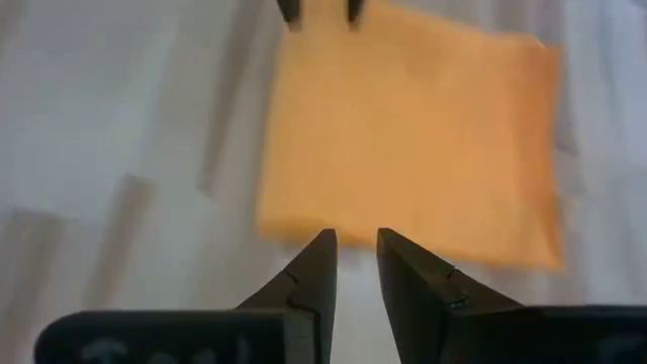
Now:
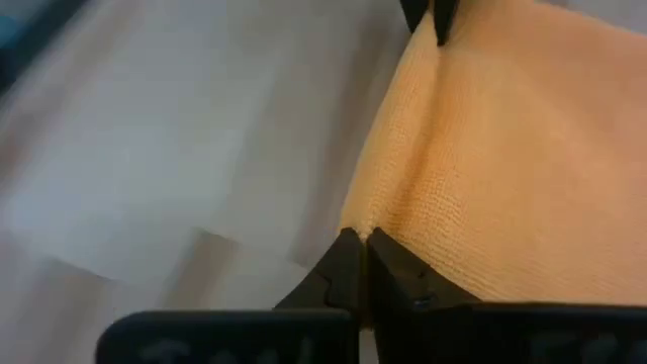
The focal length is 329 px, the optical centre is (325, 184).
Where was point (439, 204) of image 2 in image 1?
[278, 148]
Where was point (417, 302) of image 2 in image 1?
on the gripper
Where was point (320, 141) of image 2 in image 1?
[195, 109]
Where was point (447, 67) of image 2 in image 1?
[286, 48]
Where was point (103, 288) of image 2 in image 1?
[43, 229]
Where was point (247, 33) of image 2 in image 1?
[123, 20]
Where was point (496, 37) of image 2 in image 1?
[323, 22]
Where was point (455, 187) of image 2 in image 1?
[289, 136]
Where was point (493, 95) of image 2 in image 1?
[319, 68]
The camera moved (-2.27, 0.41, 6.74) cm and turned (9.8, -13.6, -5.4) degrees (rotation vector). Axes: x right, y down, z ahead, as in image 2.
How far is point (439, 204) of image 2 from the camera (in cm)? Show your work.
In image 1: (278, 148)
Lens distortion: small
Corrected for the turn = (278, 148) rotated by (-9.8, 13.6, 5.4) degrees = (358, 204)
Parallax in x = 358 - 439 = -81 px
Pixels from centre = 358 - 325 = 33 px
Depth = (focal length · move right - pixels from centre · move ahead) / parallax = (329 · (-2.27) - 33 · 6.74) / (-81) = (-746.83 - 222.42) / (-81) = -969.25 / (-81) = 12.0 cm
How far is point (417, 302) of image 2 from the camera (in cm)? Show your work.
In image 1: it moves with the camera, so can't triangulate
Depth by eye ≈ 6.0 cm
